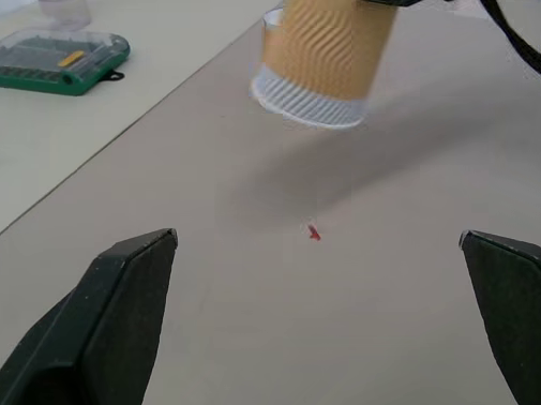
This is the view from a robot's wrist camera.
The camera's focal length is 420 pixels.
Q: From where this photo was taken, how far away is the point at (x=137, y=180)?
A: It's 348 millimetres away.
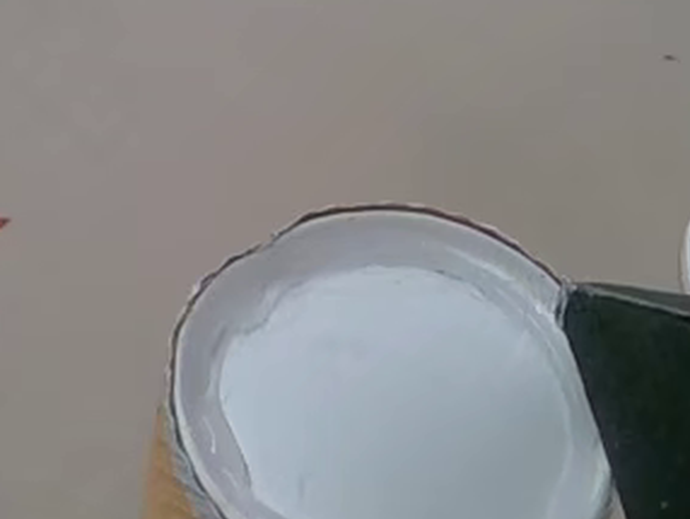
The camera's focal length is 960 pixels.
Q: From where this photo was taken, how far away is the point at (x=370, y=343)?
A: It's 111 millimetres away.
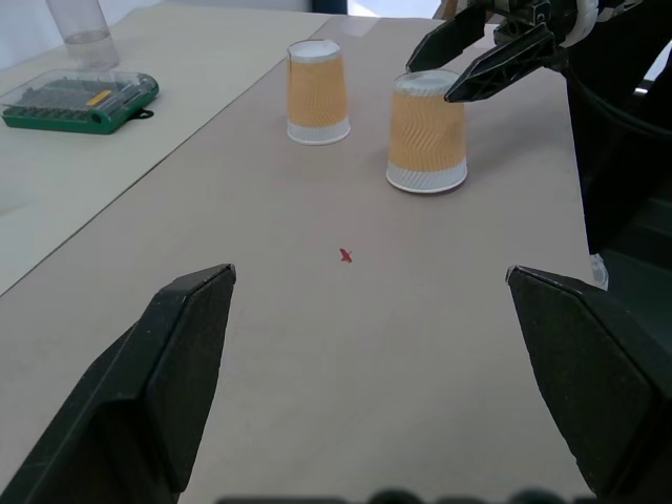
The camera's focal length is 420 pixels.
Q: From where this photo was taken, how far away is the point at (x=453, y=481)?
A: It's 184 millimetres away.
